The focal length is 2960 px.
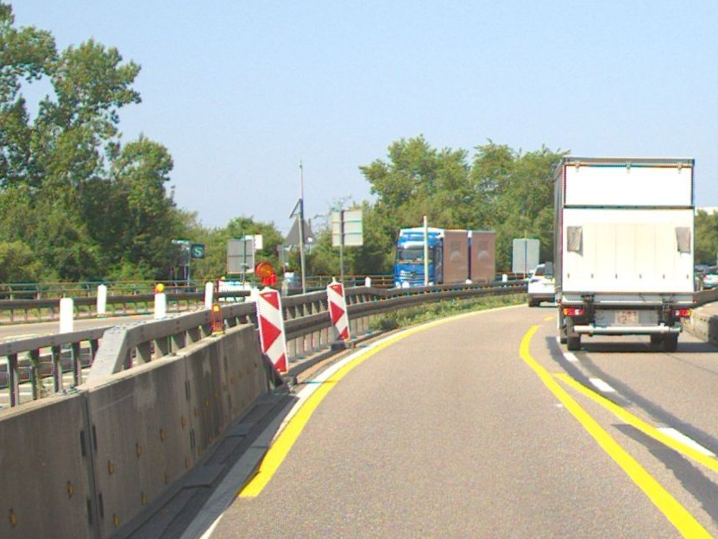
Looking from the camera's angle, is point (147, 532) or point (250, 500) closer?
point (147, 532)

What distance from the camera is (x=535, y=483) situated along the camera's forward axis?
21.0m

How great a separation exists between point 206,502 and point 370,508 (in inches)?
52.5

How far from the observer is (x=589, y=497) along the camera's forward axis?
19.7 meters

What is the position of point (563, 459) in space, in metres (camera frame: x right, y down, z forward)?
(1.63, 1.50, 23.63)

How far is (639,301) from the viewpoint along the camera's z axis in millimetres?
50162

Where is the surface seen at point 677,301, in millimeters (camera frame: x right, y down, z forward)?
(5426, 535, 50160)

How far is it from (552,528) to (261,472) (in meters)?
5.03

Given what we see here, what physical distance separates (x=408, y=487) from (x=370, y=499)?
993mm

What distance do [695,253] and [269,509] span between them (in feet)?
106

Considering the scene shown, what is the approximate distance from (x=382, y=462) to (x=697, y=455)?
107 inches

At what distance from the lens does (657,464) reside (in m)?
22.9

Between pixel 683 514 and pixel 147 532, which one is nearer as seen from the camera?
pixel 147 532

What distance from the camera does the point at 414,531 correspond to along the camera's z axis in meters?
17.2

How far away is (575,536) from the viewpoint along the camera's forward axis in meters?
16.7

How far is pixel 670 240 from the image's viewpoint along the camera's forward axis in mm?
50150

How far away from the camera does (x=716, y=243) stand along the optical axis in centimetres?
5023

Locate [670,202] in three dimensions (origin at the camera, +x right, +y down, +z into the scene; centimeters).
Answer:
(530, -113, 5023)

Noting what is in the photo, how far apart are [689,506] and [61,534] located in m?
6.79

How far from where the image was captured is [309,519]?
17968 mm
